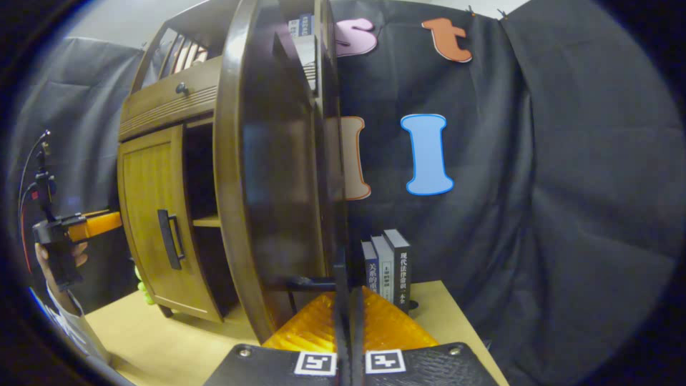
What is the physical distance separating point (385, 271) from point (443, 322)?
257mm

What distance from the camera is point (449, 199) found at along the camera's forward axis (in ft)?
2.498

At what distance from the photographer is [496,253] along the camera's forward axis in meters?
0.752

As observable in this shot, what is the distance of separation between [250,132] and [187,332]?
0.749 m

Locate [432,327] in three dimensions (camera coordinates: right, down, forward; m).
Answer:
(0.241, 0.417, 0.491)

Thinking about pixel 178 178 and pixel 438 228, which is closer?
pixel 178 178

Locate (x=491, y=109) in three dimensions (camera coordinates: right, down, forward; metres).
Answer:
(0.572, -0.368, 0.695)

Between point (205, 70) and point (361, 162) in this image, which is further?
point (361, 162)

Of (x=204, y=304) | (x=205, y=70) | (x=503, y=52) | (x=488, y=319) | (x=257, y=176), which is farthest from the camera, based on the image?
(x=488, y=319)

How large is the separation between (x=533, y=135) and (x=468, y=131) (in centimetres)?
30.5

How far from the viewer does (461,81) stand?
71.3cm

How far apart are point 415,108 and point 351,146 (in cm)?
28.7

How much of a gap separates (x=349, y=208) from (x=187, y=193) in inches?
21.26

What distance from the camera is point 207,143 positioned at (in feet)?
1.668

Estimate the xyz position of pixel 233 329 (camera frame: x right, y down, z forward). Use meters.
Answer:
(-0.329, 0.459, 0.508)

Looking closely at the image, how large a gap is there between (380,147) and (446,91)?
14.57 inches

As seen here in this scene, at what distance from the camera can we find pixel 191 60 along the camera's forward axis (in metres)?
0.661

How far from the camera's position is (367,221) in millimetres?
806

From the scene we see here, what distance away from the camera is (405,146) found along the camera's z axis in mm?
769

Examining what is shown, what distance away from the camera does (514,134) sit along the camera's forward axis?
68.7cm

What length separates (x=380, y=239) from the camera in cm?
64.0

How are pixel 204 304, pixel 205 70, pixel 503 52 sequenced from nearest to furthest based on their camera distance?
pixel 205 70, pixel 204 304, pixel 503 52
